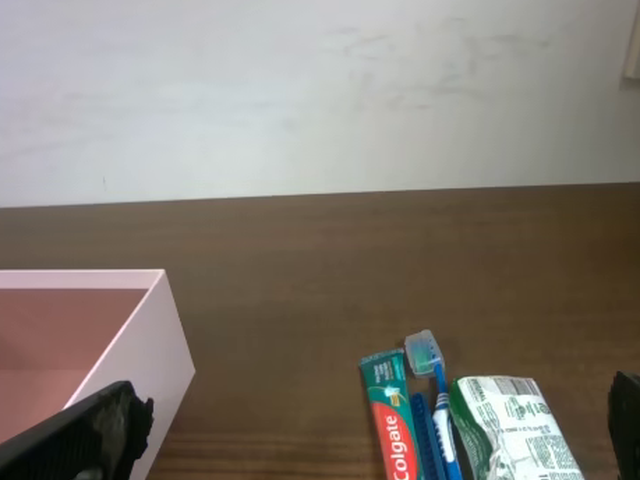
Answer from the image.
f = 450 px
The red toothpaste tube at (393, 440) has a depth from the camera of 259 mm.
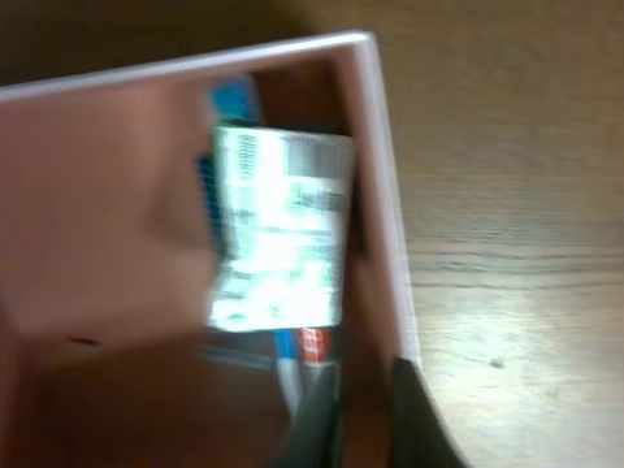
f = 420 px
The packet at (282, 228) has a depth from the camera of 171 mm.
